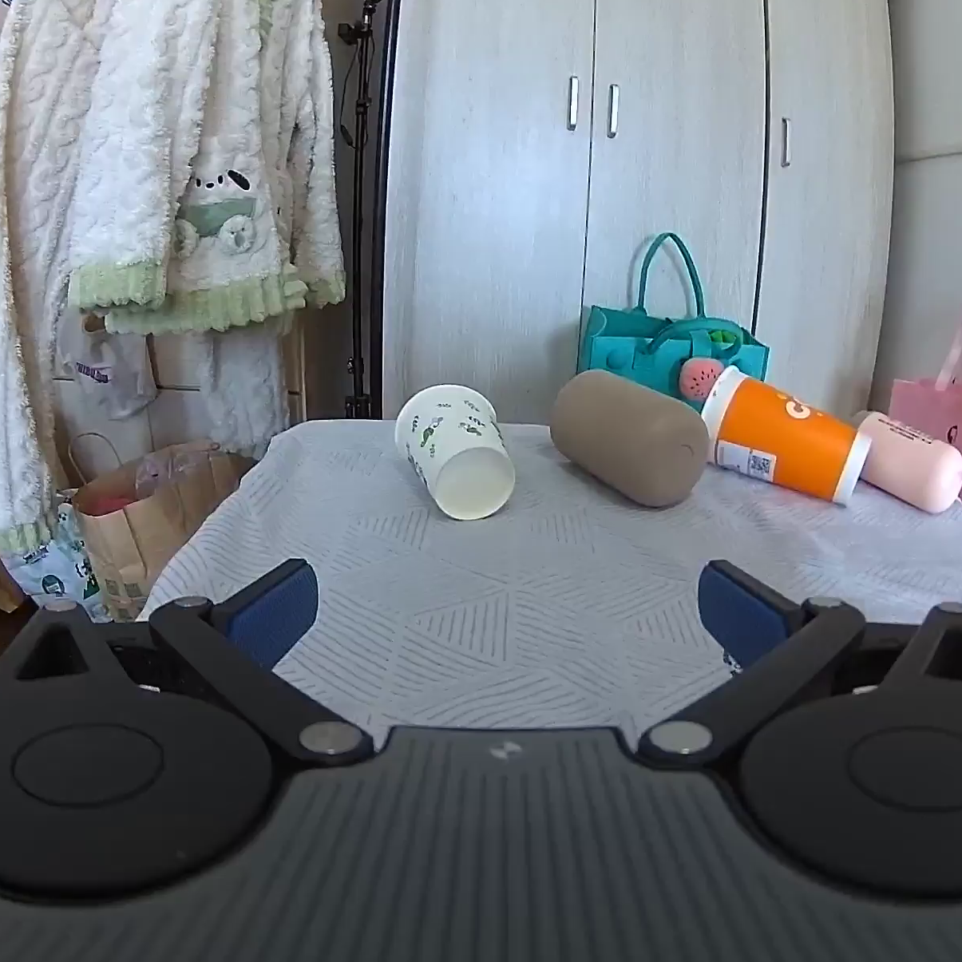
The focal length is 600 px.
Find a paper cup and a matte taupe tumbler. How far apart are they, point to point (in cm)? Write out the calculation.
Paper cup: at (457, 453), depth: about 35.1 cm
Matte taupe tumbler: at (628, 438), depth: about 38.6 cm
Difference across the image: about 11.0 cm
Depth difference = 38.6 - 35.1 = 3.5 cm
Straight-line distance = sqrt(difference across the image^2 + depth difference^2) = sqrt(11.0^2 + 3.5^2) = 11.5 cm
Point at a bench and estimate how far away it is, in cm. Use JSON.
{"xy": [535, 596], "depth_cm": 29.1}
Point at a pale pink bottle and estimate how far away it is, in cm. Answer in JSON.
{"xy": [910, 465], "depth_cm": 40.8}
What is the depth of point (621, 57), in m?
0.898
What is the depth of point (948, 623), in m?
0.070
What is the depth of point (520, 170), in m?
0.949
